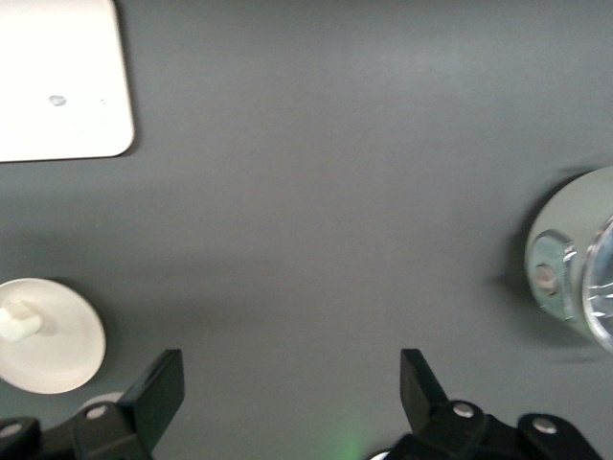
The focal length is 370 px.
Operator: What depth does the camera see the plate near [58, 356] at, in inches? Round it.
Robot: 24 in
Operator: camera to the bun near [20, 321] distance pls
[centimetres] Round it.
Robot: 56 cm
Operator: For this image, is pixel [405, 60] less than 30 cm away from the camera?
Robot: no
